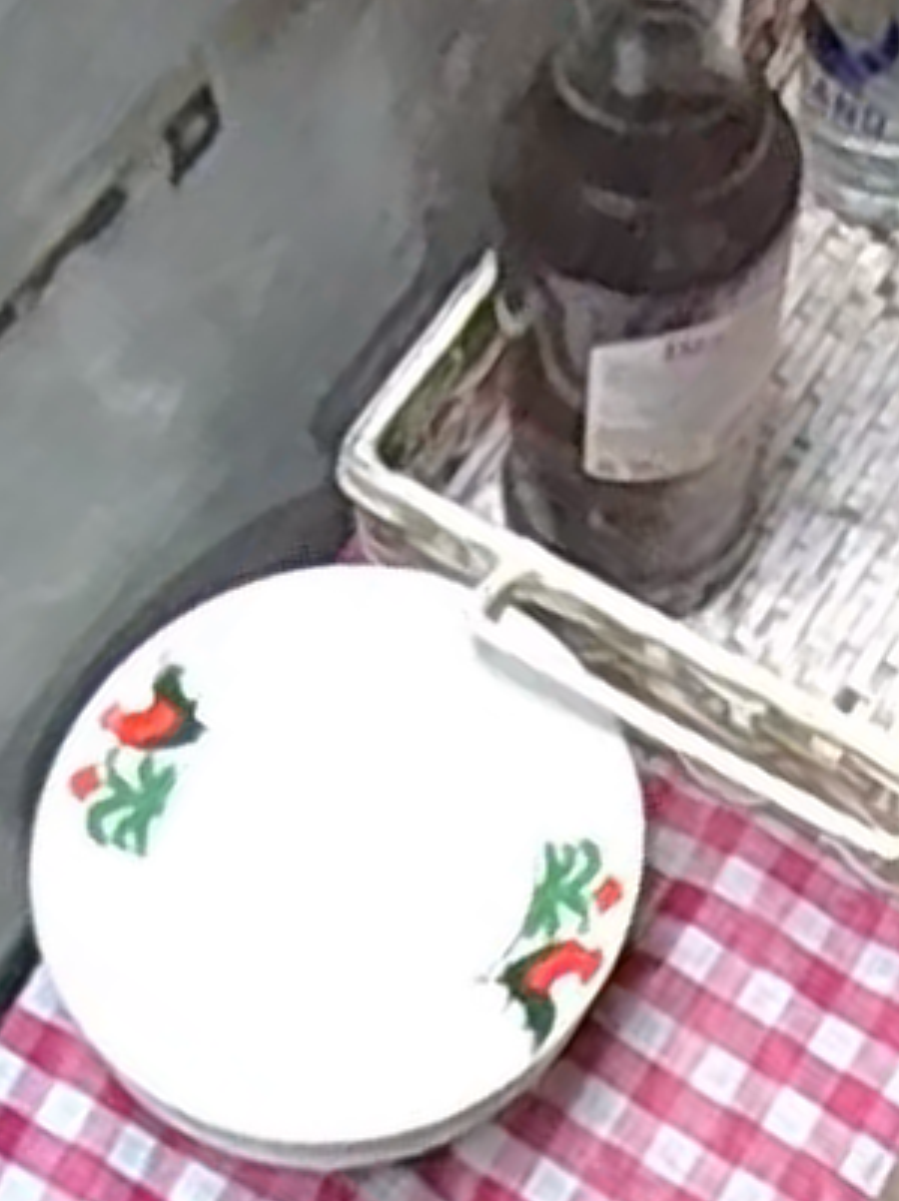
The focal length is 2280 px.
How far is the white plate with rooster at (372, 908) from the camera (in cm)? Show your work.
Endpoints: (25, 868), (644, 868)
Physical size ~ 15.5 cm
Size in the image = 644 - 25 = 619 px
Depth = focal length * physical size / size in the image = 2280 * 15.5 / 619 = 57.1 cm
